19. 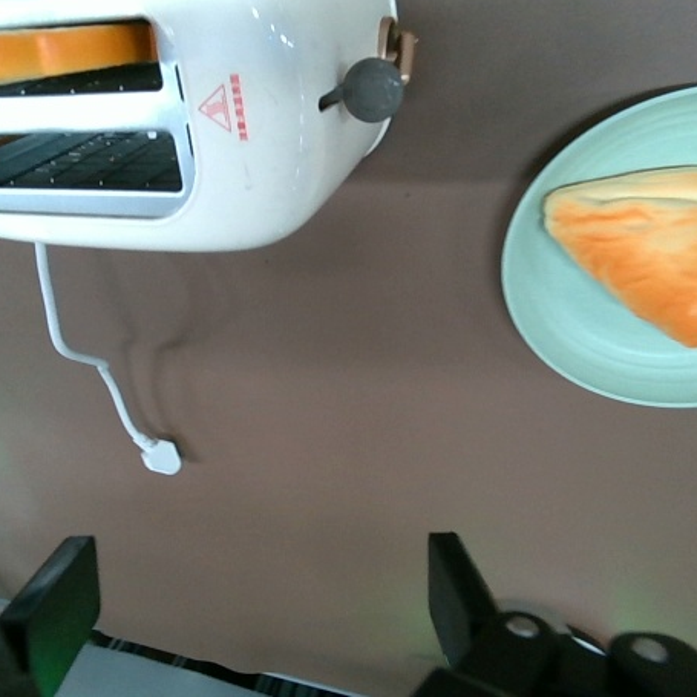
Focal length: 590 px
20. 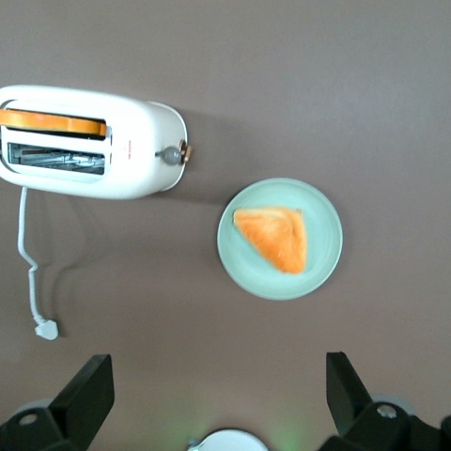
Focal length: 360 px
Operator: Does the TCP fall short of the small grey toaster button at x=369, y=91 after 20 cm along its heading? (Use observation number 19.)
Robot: no
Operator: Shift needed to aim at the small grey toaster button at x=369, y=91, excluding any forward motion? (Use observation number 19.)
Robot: 3.4 cm right and 13.5 cm up should do it.
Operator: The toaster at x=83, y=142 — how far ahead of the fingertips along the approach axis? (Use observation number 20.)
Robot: Around 30.5 cm forward.
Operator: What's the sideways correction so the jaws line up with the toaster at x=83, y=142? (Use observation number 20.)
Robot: 19.2 cm left, approximately.
